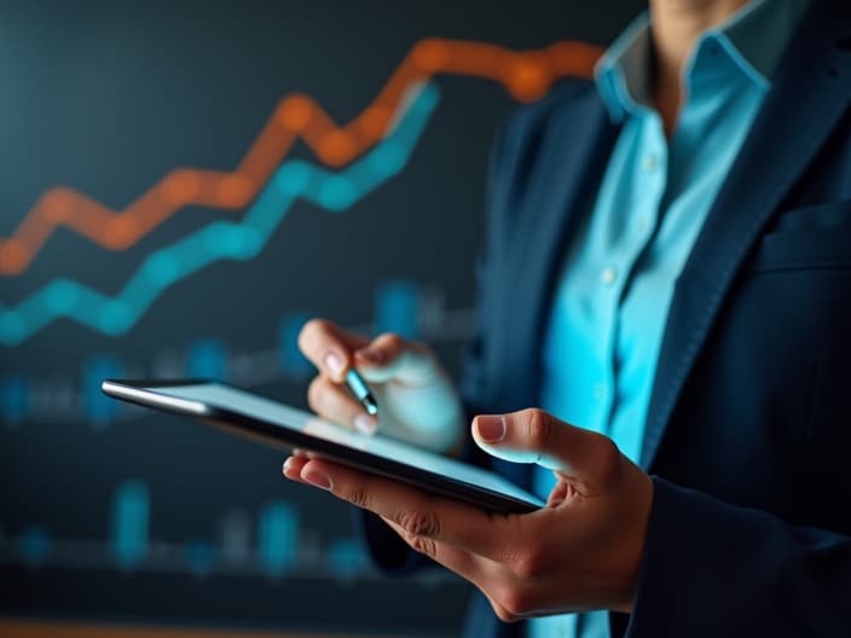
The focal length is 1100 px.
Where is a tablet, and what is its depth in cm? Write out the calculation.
Position in the image: (326, 441)
Opposite edges: (102, 383), (540, 503)
Span in the image = sqrt((540 - 102)^2 + (503 - 383)^2) = 454 px
Physical span: about 21.0 cm
Distance from the camera = focal length * physical span / span in the image = 1100 * 21.0 / 454 = 50.9 cm
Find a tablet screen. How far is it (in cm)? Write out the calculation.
Position in the image: (334, 434)
Opposite edges: (152, 387), (540, 503)
Span in the image = sqrt((540 - 152)^2 + (503 - 387)^2) = 405 px
Physical span: about 21.4 cm
Distance from the camera = focal length * physical span / span in the image = 1100 * 21.4 / 405 = 58.1 cm
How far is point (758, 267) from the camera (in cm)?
62.6
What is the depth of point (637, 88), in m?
0.81
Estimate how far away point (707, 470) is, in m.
0.64
